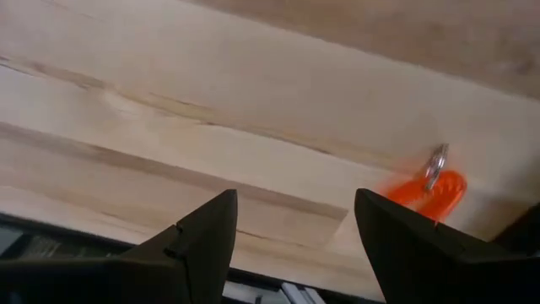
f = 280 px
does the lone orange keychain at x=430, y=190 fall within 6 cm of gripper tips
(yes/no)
No
